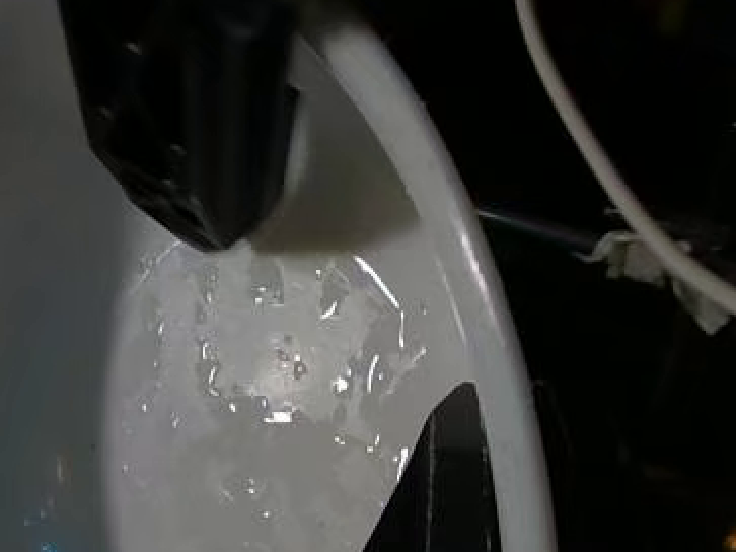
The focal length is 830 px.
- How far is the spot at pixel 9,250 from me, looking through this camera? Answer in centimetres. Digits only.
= 14.8
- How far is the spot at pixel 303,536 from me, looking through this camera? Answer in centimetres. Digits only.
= 12.7
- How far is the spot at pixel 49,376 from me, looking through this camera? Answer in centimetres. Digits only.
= 15.5
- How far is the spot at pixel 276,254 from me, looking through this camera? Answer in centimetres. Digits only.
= 12.8
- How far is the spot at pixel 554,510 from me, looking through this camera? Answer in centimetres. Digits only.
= 6.8
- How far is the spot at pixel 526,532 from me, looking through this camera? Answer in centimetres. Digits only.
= 6.6
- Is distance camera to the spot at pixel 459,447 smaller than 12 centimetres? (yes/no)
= yes
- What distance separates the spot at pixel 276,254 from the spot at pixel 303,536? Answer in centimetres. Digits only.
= 4.3
